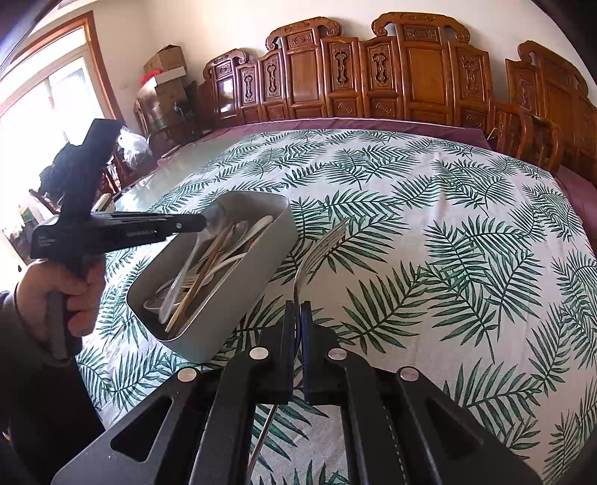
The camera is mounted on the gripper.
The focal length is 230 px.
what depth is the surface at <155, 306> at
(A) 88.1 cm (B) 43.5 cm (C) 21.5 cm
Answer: (C)
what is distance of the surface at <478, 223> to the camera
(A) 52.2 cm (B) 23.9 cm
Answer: (B)
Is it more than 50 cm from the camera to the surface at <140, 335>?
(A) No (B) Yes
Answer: (A)
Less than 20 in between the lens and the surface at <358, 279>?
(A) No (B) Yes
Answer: (B)
